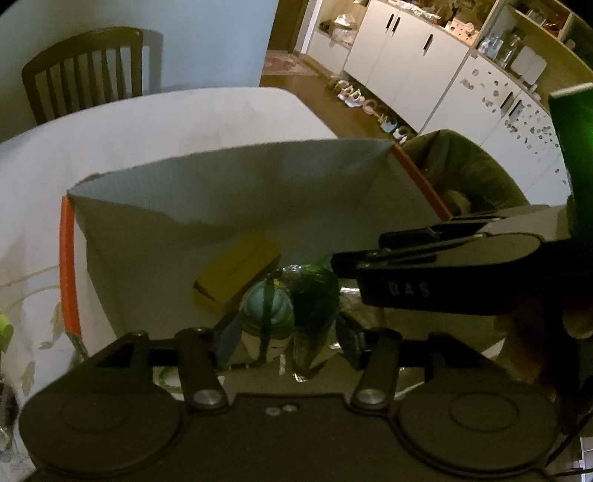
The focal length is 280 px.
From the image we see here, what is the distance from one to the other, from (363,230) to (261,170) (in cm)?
15.2

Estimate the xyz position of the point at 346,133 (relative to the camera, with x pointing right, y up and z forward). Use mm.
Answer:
(390, 850, 1812)

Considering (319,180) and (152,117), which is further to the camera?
(152,117)

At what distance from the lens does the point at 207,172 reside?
18.6 cm

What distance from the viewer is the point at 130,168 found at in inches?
5.86

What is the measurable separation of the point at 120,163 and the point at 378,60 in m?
2.22

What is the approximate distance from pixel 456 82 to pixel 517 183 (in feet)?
2.46

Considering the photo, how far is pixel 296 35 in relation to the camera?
7.452ft

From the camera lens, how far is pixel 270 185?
0.742ft

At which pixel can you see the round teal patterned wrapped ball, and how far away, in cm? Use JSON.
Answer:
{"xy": [269, 306], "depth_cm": 14.3}

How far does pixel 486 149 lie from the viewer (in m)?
1.32

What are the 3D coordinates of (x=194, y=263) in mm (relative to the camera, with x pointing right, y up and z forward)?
(-89, -9, 243)

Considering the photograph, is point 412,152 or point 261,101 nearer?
point 261,101

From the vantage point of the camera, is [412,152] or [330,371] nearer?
[330,371]

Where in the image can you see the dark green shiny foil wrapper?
(315,293)

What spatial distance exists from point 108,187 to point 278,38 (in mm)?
3044

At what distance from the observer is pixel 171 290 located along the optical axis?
224 mm

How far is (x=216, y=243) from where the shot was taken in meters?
0.26

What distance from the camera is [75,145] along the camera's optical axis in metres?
0.28
